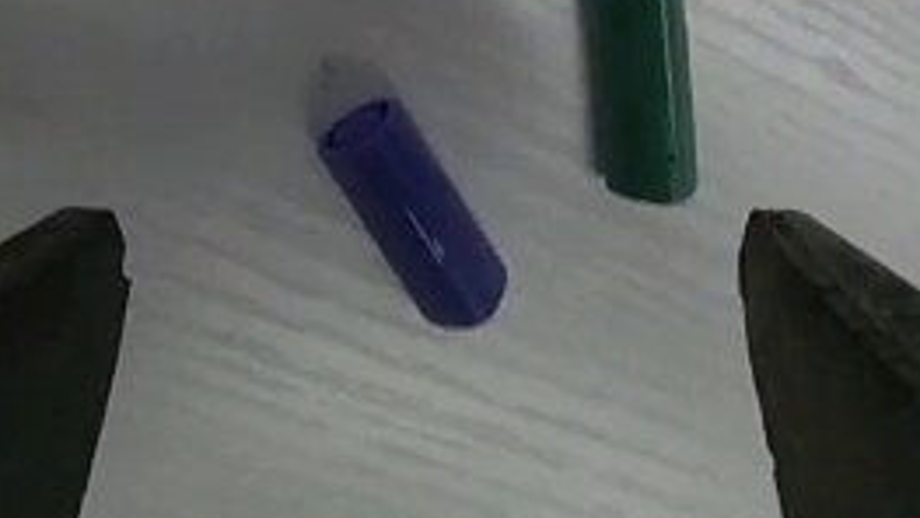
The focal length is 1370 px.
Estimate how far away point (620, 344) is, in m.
0.193
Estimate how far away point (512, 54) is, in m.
0.176
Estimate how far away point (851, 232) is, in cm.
19.8
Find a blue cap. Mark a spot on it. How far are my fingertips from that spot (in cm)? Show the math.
Where the fingertips would meet: pixel (428, 235), depth: about 14.9 cm
Blue cap: pixel (376, 152), depth: about 16.9 cm
Ahead = object depth - fingertip depth = 16.9 - 14.9 = 2.0 cm
Right of the fingertips: about -0.7 cm
Down from the fingertips: about -0.8 cm
Straight-line distance = sqrt(ahead^2 + right^2 + down^2) = sqrt(2.0^2 + (-0.7)^2 + (-0.8)^2) = 2.3 cm
